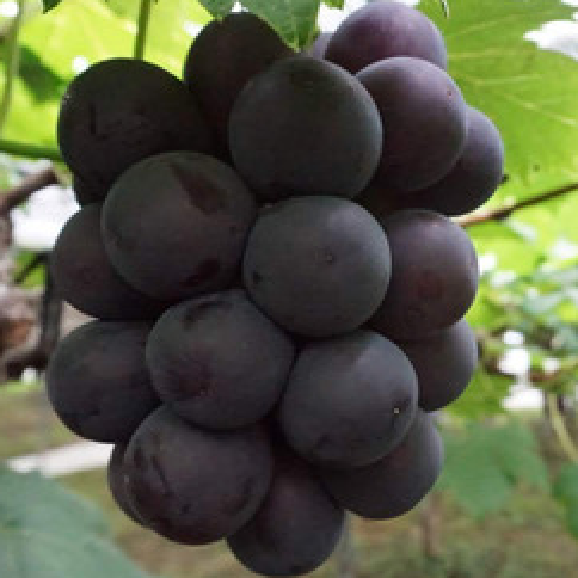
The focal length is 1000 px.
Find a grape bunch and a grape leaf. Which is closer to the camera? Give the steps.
Grape bunch: pixel (271, 280), depth ≈ 18.6 cm
Grape leaf: pixel (533, 87), depth ≈ 27.7 cm
Depths: 18.6 < 27.7
Closer to the camera: grape bunch
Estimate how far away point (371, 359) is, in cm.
19.2
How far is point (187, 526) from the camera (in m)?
0.189
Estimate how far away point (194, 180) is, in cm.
18.6
